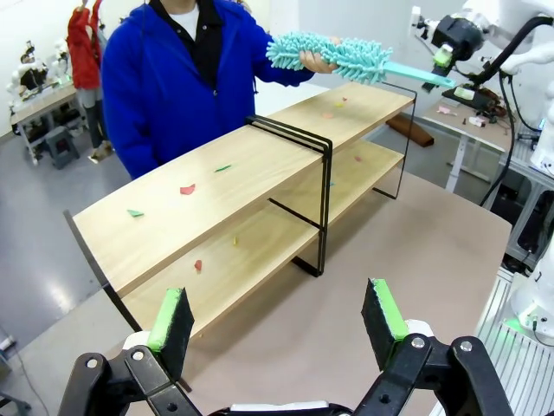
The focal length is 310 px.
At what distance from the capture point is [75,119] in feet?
10.942

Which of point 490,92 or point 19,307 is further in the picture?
point 490,92

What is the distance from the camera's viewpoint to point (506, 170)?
146.1 cm

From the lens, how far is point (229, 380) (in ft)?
1.836

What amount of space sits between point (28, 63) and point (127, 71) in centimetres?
372.8

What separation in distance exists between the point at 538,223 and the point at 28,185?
4.741 metres

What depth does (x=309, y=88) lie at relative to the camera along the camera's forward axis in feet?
5.813

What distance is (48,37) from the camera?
2.901 m

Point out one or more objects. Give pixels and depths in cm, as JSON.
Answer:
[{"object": "table", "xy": [415, 259], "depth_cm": 77.4}]

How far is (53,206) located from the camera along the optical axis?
237.8 cm

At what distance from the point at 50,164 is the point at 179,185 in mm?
3585

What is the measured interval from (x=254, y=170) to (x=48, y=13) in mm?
4512

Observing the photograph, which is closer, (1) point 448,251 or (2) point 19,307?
(1) point 448,251

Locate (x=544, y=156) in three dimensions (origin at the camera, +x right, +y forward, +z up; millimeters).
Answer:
(1554, 1326, 326)

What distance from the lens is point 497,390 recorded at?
6.7 centimetres

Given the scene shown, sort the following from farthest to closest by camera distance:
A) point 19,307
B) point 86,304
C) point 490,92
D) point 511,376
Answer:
point 490,92 → point 19,307 → point 86,304 → point 511,376

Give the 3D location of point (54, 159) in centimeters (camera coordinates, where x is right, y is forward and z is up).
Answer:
(-239.5, 276.6, 56.8)

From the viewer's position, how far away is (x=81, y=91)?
236.1 cm
